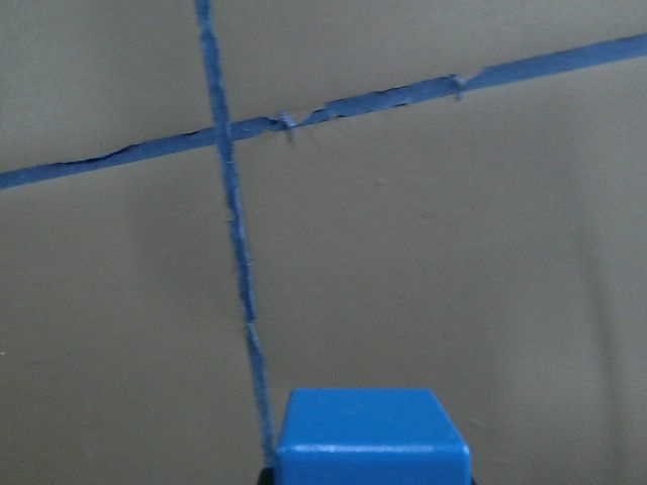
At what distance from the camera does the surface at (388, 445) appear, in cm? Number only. 10
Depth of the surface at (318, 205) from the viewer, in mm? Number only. 245
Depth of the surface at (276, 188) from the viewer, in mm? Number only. 250
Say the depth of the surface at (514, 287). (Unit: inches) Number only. 9
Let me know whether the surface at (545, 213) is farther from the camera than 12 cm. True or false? True
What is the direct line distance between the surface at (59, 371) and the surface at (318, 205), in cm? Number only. 19
